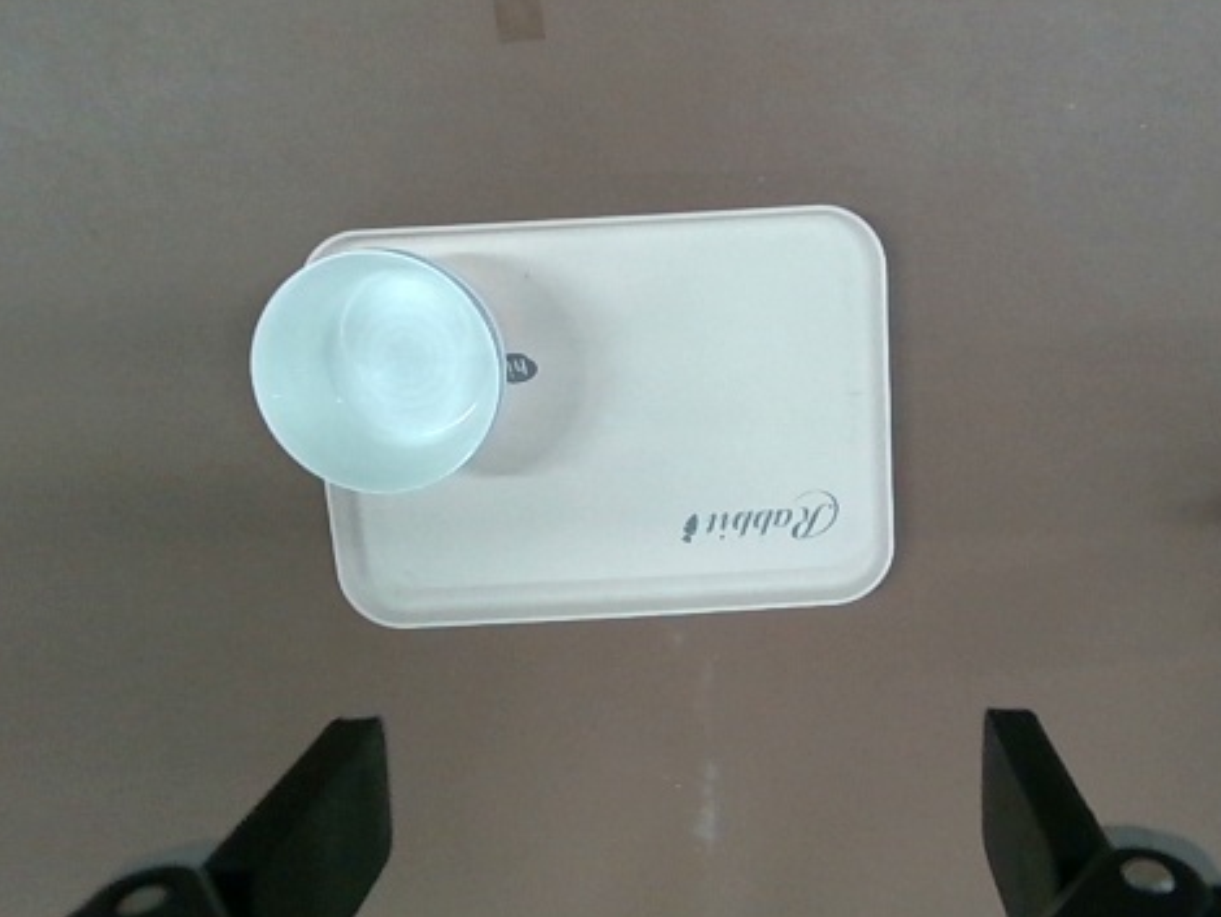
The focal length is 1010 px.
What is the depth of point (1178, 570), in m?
0.57
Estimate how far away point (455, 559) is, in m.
0.56
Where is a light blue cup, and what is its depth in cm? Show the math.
Location: (377, 351)
Opposite edges: (376, 250), (376, 492)
Apparent size = 492 − 250 = 242 px
Real size ≈ 11.8 cm
Distance = focal length × real size ÷ apparent size = 1010 × 11.8 ÷ 242 = 49.2 cm
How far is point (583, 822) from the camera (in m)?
0.59
